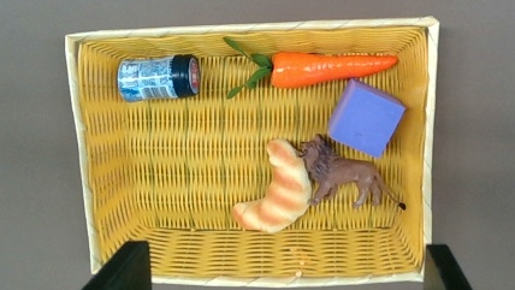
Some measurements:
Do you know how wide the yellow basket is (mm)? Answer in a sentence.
That'd be about 380 mm.
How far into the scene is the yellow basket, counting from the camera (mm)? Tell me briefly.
Somewhere near 566 mm.
